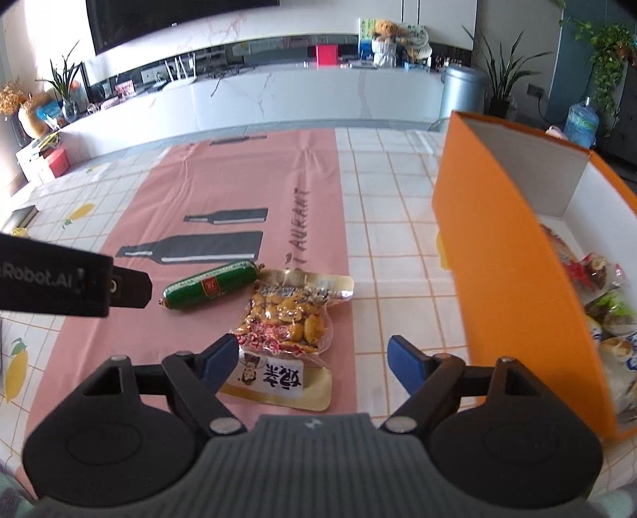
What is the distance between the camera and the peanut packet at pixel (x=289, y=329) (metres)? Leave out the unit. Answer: 0.200
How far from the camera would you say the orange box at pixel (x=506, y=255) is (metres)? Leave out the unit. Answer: 0.158
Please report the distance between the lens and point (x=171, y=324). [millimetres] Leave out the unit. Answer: 232
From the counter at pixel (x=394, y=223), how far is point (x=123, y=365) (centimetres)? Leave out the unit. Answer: 28.3
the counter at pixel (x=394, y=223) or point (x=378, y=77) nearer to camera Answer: counter at pixel (x=394, y=223)
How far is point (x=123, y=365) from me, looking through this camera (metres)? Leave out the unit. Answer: 0.072
